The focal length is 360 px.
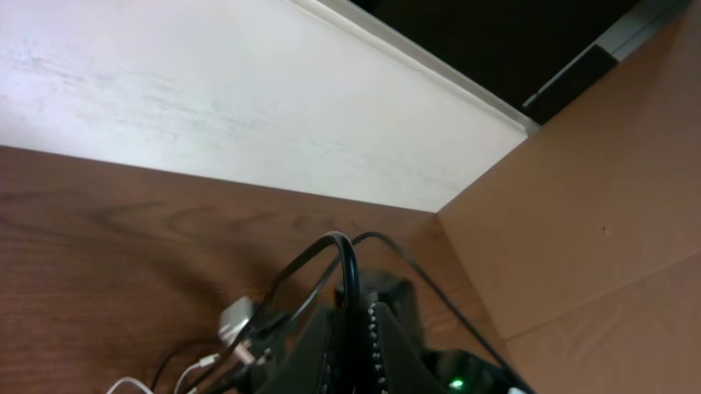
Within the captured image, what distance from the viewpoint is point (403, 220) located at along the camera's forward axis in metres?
0.998

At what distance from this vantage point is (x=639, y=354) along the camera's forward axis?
723mm

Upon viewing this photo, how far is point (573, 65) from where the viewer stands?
0.880 metres

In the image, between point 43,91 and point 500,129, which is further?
point 500,129

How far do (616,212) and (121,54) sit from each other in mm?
947

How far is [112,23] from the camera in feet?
1.307

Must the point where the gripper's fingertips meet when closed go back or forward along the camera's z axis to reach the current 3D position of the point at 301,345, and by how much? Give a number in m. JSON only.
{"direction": "back", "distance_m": 0.026}

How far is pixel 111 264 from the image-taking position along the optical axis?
0.465m

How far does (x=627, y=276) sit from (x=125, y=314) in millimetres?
921

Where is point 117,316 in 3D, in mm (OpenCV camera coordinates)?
(-291, 147, 435)

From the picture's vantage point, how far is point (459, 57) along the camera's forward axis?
2.518 feet

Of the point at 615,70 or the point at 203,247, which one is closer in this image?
the point at 203,247

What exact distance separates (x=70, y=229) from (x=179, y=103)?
0.718 feet

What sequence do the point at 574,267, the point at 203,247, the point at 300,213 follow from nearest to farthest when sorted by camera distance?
the point at 203,247, the point at 300,213, the point at 574,267

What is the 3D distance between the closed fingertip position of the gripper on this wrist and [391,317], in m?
0.017

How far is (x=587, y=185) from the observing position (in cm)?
81.9

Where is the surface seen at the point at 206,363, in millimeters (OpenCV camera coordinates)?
(-192, 218, 462)

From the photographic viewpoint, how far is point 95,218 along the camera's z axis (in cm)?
48.8

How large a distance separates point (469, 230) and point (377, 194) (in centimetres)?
32.3

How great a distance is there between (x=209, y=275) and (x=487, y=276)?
747 mm

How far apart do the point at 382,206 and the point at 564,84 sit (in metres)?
0.550

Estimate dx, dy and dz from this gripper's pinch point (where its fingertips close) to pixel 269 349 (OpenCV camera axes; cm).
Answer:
(-6.5, 8.7, 18.6)

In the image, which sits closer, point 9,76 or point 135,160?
point 9,76

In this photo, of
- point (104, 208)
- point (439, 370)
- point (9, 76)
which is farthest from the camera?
point (104, 208)

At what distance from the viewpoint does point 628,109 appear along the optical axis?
772 mm

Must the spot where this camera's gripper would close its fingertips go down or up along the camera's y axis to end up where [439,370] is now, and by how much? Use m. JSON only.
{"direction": "down", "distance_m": 0.114}

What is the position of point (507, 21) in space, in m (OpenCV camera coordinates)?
(0.324, -0.371, 0.742)
